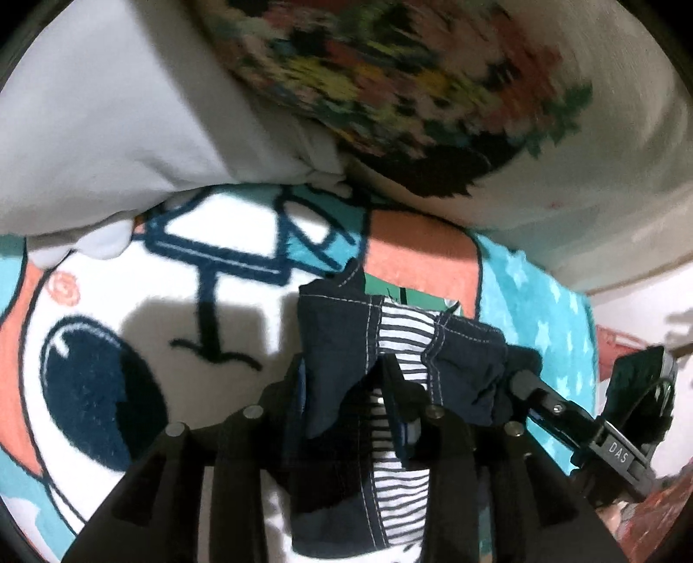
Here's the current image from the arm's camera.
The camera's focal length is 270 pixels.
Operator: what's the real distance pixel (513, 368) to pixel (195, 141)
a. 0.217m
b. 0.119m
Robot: a. 0.217m
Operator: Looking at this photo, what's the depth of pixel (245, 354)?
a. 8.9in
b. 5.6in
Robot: b. 5.6in
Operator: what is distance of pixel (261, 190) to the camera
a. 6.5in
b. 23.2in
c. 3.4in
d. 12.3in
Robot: a. 6.5in
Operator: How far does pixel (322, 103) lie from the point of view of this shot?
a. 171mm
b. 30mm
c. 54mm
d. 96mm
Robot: d. 96mm
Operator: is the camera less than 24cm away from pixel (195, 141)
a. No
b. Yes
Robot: b. Yes
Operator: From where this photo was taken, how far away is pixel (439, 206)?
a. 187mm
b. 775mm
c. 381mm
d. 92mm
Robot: a. 187mm
